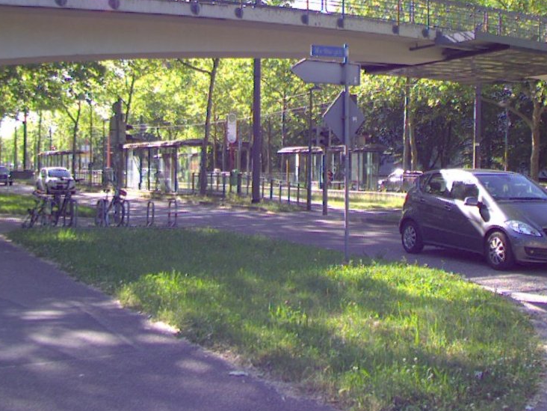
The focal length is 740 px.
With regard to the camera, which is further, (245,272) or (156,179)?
(156,179)

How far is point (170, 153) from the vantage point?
125 feet

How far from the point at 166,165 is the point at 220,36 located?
19026 millimetres

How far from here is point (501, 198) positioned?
12276 millimetres

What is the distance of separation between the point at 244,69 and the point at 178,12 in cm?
3594

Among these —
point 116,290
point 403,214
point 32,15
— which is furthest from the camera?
point 32,15

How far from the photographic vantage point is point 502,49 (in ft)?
74.9

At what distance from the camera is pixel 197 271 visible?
9.34 m

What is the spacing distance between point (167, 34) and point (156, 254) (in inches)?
352

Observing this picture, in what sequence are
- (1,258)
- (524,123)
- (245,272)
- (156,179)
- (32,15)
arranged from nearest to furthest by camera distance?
(245,272), (1,258), (32,15), (156,179), (524,123)

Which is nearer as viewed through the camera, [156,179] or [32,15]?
[32,15]

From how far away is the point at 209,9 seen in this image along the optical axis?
18078 millimetres

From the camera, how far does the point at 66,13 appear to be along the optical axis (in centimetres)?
1724

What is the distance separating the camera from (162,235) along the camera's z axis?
1443 centimetres

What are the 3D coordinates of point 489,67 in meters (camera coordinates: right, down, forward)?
(8.02, -4.93, 27.36)

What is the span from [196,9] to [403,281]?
10.8m

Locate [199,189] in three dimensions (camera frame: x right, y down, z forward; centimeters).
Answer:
(-350, -77, 3517)

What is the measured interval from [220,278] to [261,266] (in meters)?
1.05

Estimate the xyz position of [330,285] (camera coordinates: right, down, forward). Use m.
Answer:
(0.65, 0.87, 8.50)

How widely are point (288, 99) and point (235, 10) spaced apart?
146 ft

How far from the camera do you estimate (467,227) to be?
41.8 feet

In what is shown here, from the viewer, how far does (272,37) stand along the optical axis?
811 inches
